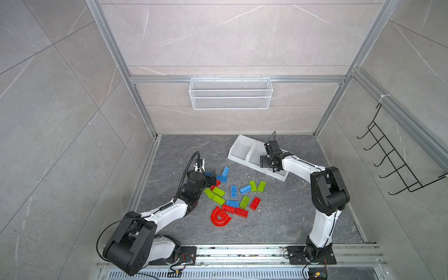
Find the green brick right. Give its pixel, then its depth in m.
(243, 204), 0.882 m
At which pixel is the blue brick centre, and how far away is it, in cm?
(233, 191), 92.9 cm
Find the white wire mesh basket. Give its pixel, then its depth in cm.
(257, 96), 89.9 cm
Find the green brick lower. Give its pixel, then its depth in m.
(218, 199), 0.905 m
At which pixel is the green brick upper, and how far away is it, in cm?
(220, 192), 92.9 cm
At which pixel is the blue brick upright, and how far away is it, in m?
(225, 173), 0.992 m
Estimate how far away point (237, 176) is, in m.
1.011
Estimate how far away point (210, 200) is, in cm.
91.4
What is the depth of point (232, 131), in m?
1.269
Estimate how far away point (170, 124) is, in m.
1.205
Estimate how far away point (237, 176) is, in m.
1.015
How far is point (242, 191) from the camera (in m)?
0.924
